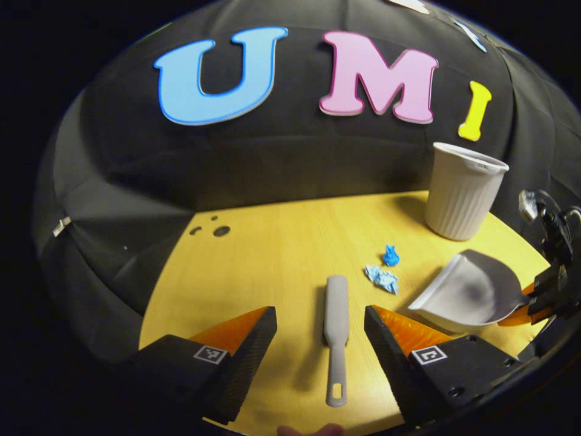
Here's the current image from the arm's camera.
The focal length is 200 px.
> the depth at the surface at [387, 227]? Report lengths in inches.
18.4 inches
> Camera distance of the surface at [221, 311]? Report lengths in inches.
12.4 inches
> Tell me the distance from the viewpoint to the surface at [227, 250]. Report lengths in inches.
18.3 inches
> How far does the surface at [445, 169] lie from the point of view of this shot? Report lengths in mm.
327 millimeters
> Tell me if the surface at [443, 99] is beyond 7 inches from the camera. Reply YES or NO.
YES
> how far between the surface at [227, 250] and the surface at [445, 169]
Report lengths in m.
0.574 meters
